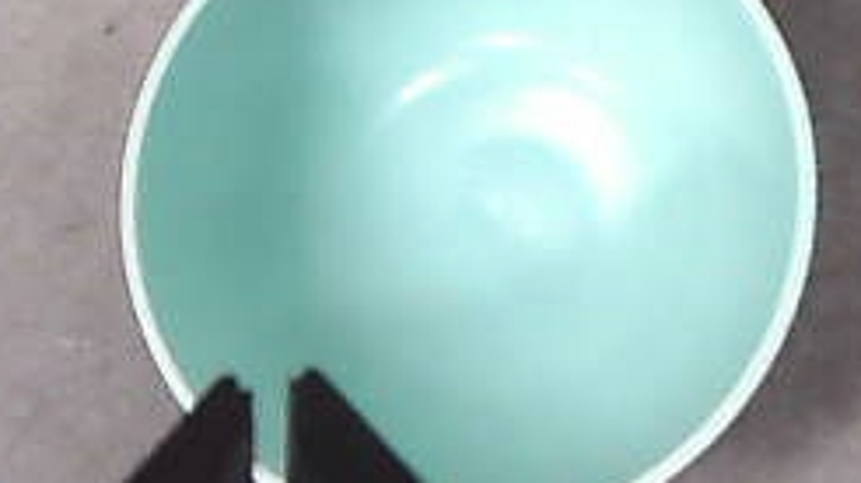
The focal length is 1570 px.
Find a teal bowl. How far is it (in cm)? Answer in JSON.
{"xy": [470, 159], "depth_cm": 31.6}
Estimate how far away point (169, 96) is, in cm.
26.9
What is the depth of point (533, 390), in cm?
28.8
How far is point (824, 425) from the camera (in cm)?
29.1
